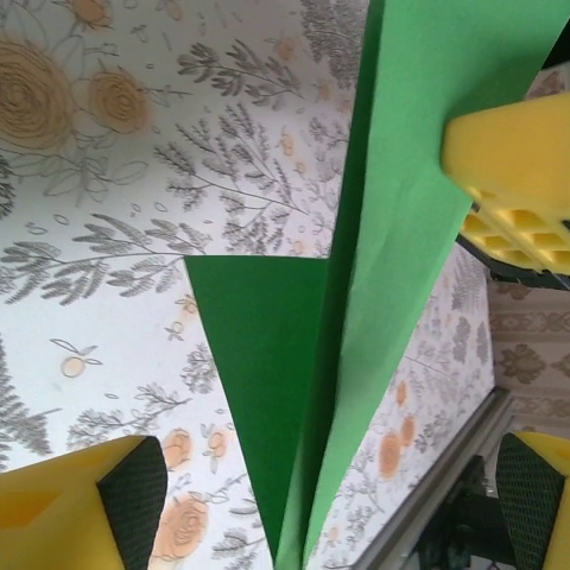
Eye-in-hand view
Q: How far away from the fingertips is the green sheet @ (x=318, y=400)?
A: Approx. 14 millimeters.
